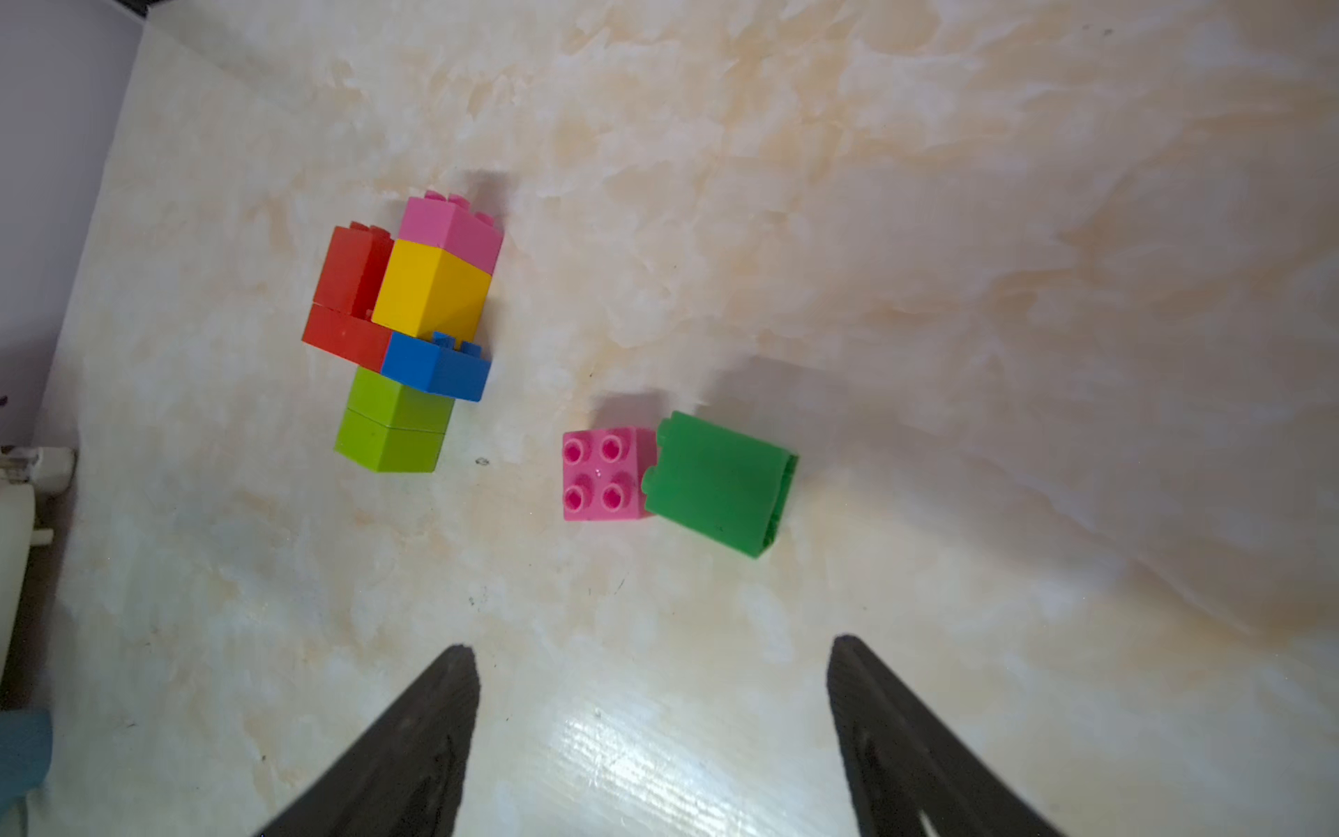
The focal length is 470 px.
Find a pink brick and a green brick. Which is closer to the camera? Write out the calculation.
Pink brick: at (604, 476), depth ~ 17.4 cm
Green brick: at (717, 481), depth ~ 14.4 cm
Compare the depths: 14.4 < 17.4
Closer: green brick
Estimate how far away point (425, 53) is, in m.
0.277
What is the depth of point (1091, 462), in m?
0.134
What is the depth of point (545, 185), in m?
0.227
